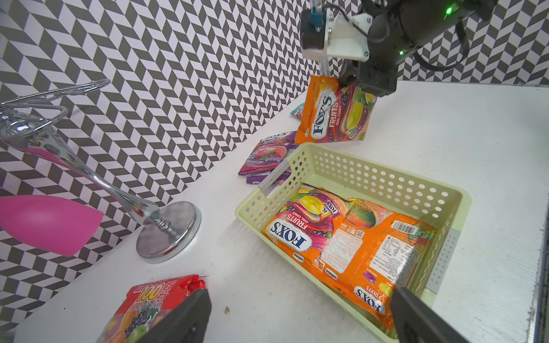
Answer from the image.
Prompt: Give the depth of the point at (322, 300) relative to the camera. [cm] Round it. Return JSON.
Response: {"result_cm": 29}

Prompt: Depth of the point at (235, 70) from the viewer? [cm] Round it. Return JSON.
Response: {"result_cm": 61}

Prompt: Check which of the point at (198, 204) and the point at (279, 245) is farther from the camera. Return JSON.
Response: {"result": "point at (198, 204)"}

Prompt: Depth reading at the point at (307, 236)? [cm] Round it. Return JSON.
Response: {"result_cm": 34}

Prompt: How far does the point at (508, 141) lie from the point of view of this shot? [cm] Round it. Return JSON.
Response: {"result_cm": 38}

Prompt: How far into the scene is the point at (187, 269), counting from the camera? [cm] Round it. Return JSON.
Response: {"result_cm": 39}

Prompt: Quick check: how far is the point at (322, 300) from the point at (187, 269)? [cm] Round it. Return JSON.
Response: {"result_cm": 28}

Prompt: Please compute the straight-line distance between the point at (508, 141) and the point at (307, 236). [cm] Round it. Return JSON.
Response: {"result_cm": 43}

